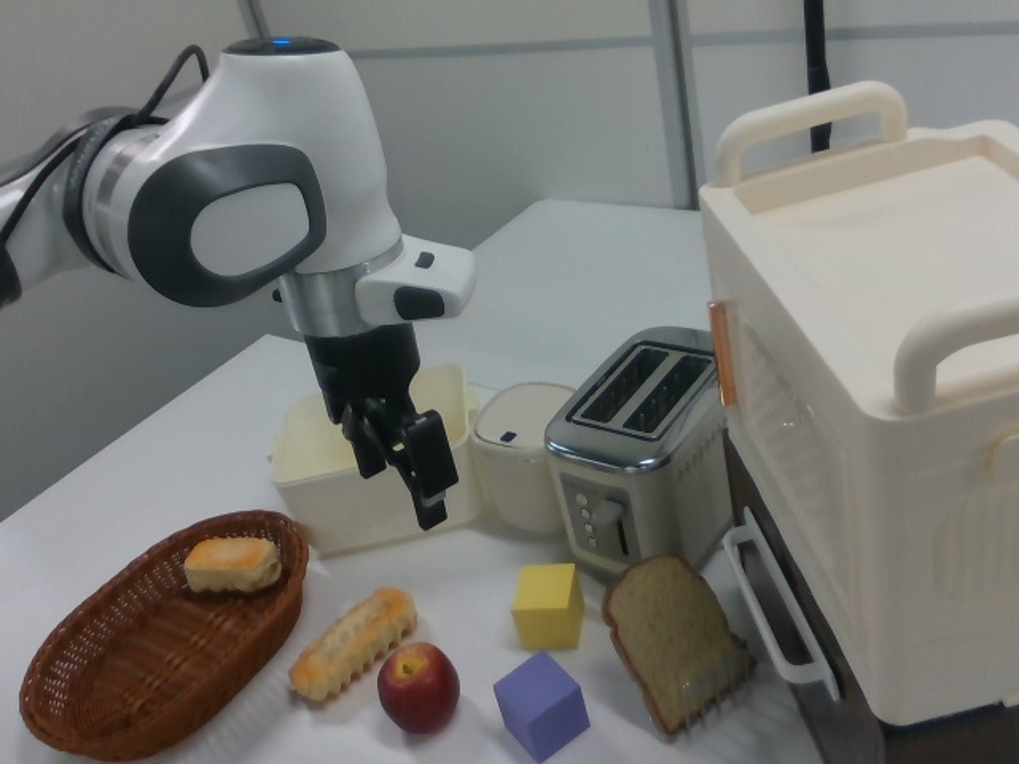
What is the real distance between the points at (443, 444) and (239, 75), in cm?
26.9
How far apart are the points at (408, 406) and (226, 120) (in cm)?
23.1
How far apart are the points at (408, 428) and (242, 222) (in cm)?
18.5
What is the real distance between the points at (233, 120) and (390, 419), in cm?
22.9
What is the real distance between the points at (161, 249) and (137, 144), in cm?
7.2
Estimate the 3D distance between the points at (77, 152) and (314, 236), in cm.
15.1
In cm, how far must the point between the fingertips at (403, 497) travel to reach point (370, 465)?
4.5
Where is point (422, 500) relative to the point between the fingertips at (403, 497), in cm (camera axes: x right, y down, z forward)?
2.0, -0.4, -5.5
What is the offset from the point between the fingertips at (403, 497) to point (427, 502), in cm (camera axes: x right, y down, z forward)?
2.4, -0.4, -6.0
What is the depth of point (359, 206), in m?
0.592
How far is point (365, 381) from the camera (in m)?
0.651
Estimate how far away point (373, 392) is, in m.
0.658
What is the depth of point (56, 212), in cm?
58.2
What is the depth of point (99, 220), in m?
0.540
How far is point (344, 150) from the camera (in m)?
0.570
